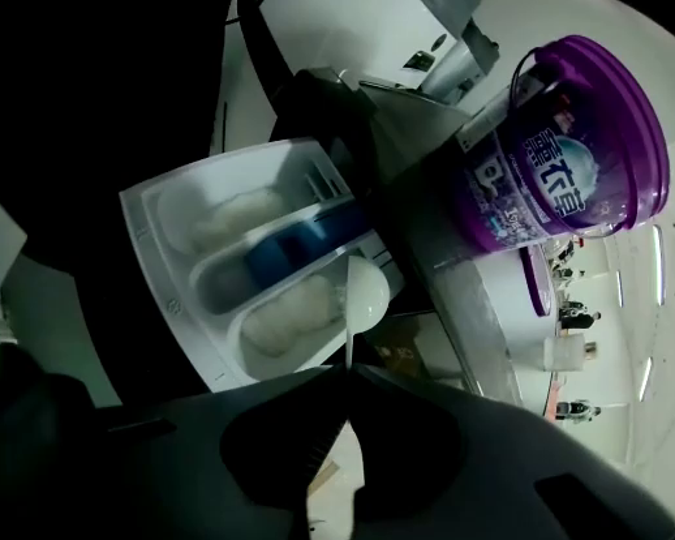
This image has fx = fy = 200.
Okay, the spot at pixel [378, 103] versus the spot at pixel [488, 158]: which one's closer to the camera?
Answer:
spot at pixel [488, 158]
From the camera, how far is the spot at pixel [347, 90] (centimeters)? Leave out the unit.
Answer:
13
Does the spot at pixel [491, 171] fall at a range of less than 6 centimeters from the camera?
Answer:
no
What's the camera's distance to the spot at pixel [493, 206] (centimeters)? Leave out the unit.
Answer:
13
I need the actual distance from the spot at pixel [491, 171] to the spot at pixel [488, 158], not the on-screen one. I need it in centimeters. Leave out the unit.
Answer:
1
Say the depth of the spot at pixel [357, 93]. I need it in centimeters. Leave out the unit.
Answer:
13
